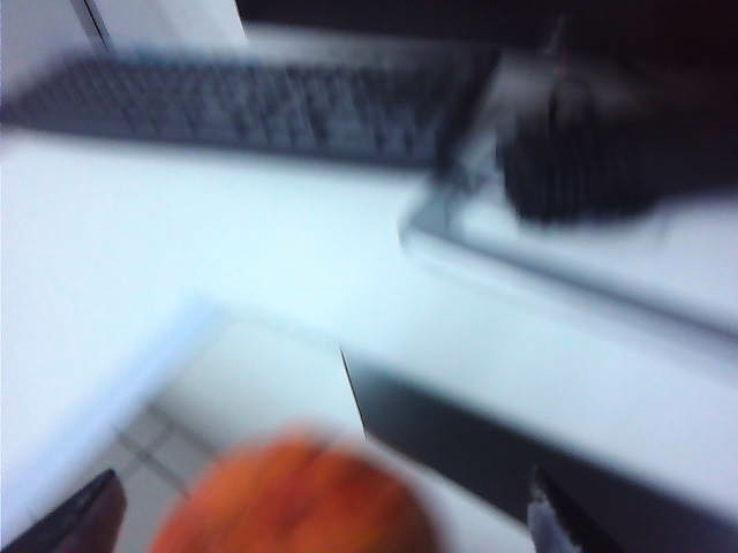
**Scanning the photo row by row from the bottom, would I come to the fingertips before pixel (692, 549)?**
No

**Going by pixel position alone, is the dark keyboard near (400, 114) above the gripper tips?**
Yes

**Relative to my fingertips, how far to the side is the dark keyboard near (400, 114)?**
Right by 19mm

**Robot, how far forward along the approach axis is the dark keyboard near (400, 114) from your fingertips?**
Approx. 279mm

